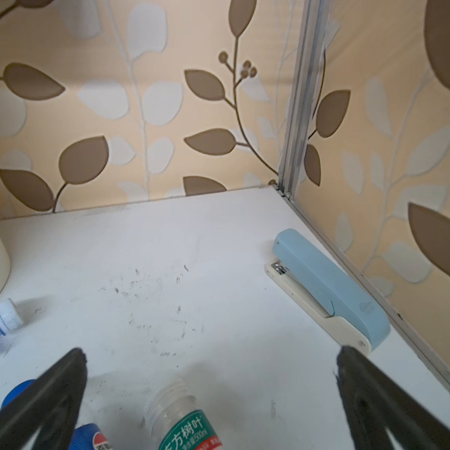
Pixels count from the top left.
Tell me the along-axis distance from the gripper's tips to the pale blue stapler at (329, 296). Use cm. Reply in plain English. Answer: Projected onto the approach axis, the distance from the fingertips to the pale blue stapler at (329, 296) comes to 15.2 centimeters.
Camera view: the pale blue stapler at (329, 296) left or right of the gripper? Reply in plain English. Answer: Relative to the end effector, the pale blue stapler at (329, 296) falls on the right.
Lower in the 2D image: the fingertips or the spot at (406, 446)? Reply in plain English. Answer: The spot at (406, 446) is lower in the 2D image.
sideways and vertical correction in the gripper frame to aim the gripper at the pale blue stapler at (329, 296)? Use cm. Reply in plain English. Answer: Aligning the claw with the pale blue stapler at (329, 296) in the gripper frame takes 13.0 centimeters to the right and 10.5 centimeters down.
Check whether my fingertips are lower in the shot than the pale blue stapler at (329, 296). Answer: Yes.
